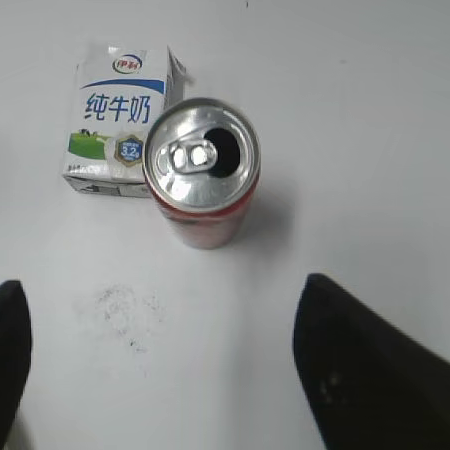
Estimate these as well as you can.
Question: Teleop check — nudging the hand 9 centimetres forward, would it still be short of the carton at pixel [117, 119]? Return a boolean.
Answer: True

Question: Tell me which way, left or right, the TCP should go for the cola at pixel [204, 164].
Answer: Right

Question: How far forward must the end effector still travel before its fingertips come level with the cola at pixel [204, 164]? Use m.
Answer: About 0.109 metres

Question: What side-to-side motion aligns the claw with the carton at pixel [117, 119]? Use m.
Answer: Left: 0.028 metres

